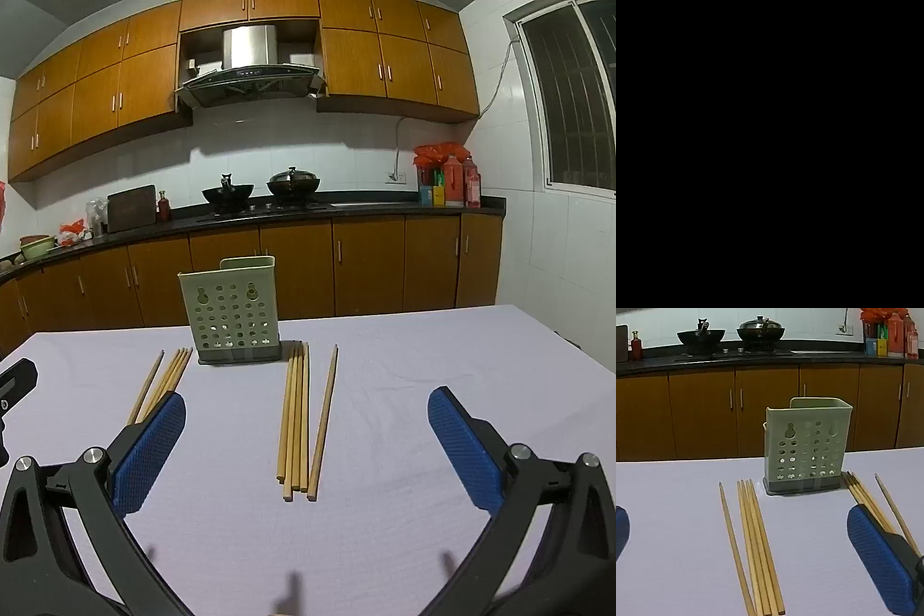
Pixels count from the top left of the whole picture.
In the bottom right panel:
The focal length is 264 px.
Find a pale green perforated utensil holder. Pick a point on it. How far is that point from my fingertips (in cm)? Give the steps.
Where the fingertips would meet: pixel (738, 505), depth ≈ 13.1 cm
Pale green perforated utensil holder: pixel (804, 446), depth ≈ 39.6 cm
Forward = object depth − fingertip depth = 39.6 − 13.1 = 26.5 cm
Right of the fingertips ≈ 9.9 cm
Down from the fingertips ≈ -1.9 cm
Distance = √(forward² + right² + down²) = √(26.5² + 9.9² + (-1.9)²) = 28.4 cm
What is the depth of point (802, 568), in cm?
27.2
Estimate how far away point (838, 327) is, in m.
1.99
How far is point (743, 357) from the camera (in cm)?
149.4
